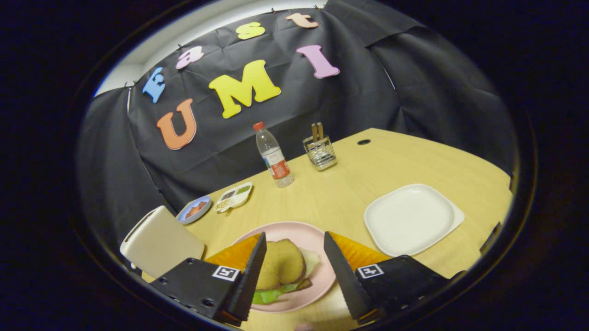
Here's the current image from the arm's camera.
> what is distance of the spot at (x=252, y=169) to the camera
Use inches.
32 inches.
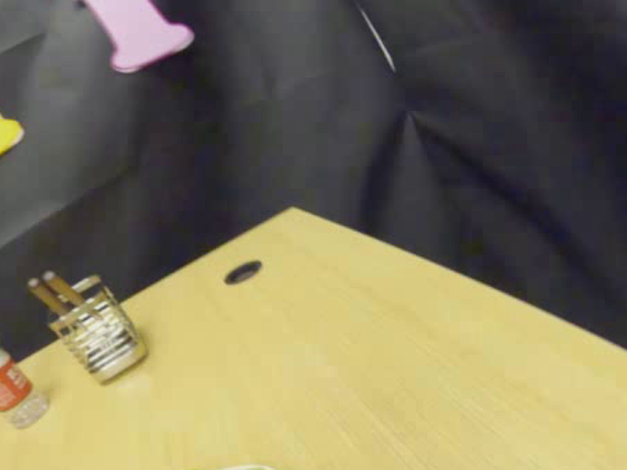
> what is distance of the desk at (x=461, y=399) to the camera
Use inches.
10 inches.
